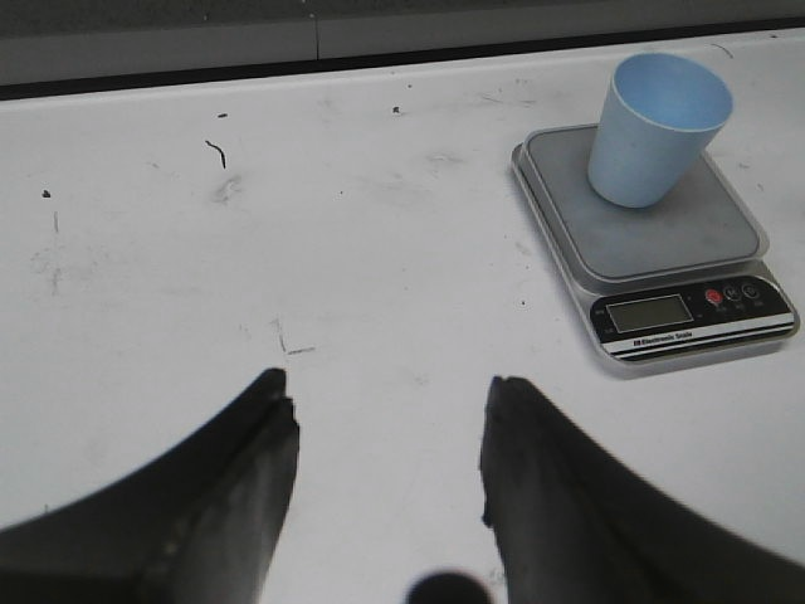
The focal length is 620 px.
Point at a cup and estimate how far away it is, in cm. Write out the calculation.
Position in the image: (667, 106)
Opposite edges: (604, 107), (698, 154)
Size in the image = √((698 - 604)² + (154 - 107)²) = 105 px
True size ≈ 6.6 cm
Distance from the camera = focal length × true size / size in the image = 620 × 6.6 / 105 = 39.0 cm
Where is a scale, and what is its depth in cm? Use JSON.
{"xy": [672, 288], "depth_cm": 41.9}
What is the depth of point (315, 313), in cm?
41.1
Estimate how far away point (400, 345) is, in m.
0.40
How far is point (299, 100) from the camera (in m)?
0.54
